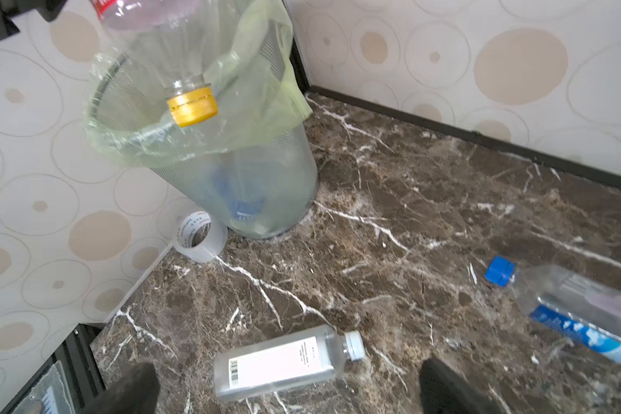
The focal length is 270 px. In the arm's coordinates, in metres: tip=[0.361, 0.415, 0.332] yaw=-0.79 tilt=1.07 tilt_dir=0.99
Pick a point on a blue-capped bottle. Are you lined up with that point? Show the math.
Blue-capped bottle: pixel (593, 316)
Going straight down, the gripper lands at: (374, 395)
Gap right in the picture ≈ 0.224 m
Gap up in the picture ≈ 0.058 m
Picture right, in the arm's axes = (cos(yaw), sin(yaw)) = (cos(-0.79), sin(-0.79)) = (0.704, -0.710)
Picture up, in the arm's axes = (-sin(yaw), cos(yaw)) = (0.710, 0.704)
Move = gap right × picture right + gap up × picture up = 0.224 × (0.704, -0.710) + 0.058 × (0.710, 0.704) = (0.199, -0.118) m
Target = tip + move = (0.361, 0.415) + (0.199, -0.118) = (0.560, 0.297) m
Length of the move = √(0.199² + (-0.118)²) = 0.231 m
Lined up (within 0.02 m)? 0.231 ≥ 0.02, so no
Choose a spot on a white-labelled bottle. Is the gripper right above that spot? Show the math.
White-labelled bottle: pixel (287, 364)
Going straight down, the gripper lands at: (374, 395)
Gap right in the picture ≈ -0.095 m
Gap up in the picture ≈ 0.032 m
Picture right, in the arm's axes = (cos(yaw), sin(yaw)) = (cos(-0.79), sin(-0.79)) = (0.704, -0.710)
Picture up, in the arm's axes = (-sin(yaw), cos(yaw)) = (0.710, 0.704)
Move = gap right × picture right + gap up × picture up = -0.095 × (0.704, -0.710) + 0.032 × (0.710, 0.704) = (-0.044, 0.090) m
Target = tip + move = (0.361, 0.415) + (-0.044, 0.090) = (0.317, 0.505) m
Length of the move = √((-0.044)² + 0.090²) = 0.100 m
Lined up (within 0.02 m)? 0.100 ≥ 0.02, so no
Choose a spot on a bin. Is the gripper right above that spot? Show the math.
Bin: pixel (269, 181)
Going straight down, the gripper lands at: (374, 395)
Gap right in the picture ≈ -0.094 m
Gap up in the picture ≈ 0.251 m
Picture right, in the arm's axes = (cos(yaw), sin(yaw)) = (cos(-0.79), sin(-0.79)) = (0.704, -0.710)
Picture up, in the arm's axes = (-sin(yaw), cos(yaw)) = (0.710, 0.704)
Move = gap right × picture right + gap up × picture up = -0.094 × (0.704, -0.710) + 0.251 × (0.710, 0.704) = (0.112, 0.243) m
Target = tip + move = (0.361, 0.415) + (0.112, 0.243) = (0.473, 0.658) m
Length of the move = √(0.112² + 0.243²) = 0.268 m
Lined up (within 0.02 m)? 0.268 ≥ 0.02, so no
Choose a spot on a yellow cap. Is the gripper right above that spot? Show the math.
Yellow cap: pixel (192, 104)
Going straight down, the gripper lands at: (374, 395)
Gap right in the picture ≈ -0.059 m
Gap up in the picture ≈ 0.147 m
Picture right, in the arm's axes = (cos(yaw), sin(yaw)) = (cos(-0.79), sin(-0.79)) = (0.704, -0.710)
Picture up, in the arm's axes = (-sin(yaw), cos(yaw)) = (0.710, 0.704)
Move = gap right × picture right + gap up × picture up = -0.059 × (0.704, -0.710) + 0.147 × (0.710, 0.704) = (0.063, 0.145) m
Target = tip + move = (0.361, 0.415) + (0.063, 0.145) = (0.424, 0.560) m
Length of the move = √(0.063² + 0.145²) = 0.158 m
Lined up (within 0.02 m)? 0.158 ≥ 0.02, so no
